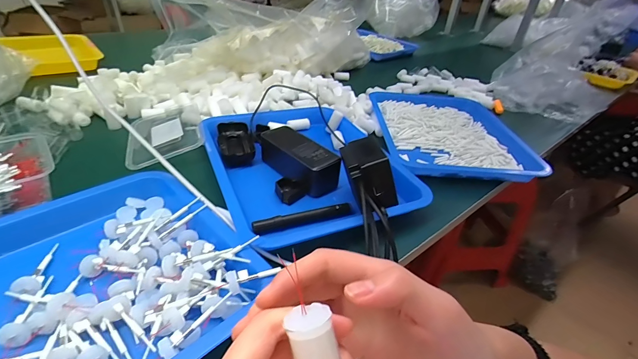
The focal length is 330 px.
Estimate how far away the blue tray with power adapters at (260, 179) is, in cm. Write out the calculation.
Edge pixels: (235, 229), (419, 179)
True size ≈ 27.9 cm
Size in pixels = √((419 - 235)² + (229 - 179)²) = 191 px
Depth = focal length · true size / size in pixels = 330 · 27.9 / 191 = 48.2 cm
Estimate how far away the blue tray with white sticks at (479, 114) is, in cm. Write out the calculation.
Edge pixels: (370, 95), (551, 173)
True size ≈ 39.3 cm
Size in pixels = √((551 - 370)² + (173 - 95)²) = 197 px
Depth = focal length · true size / size in pixels = 330 · 39.3 / 197 = 65.8 cm
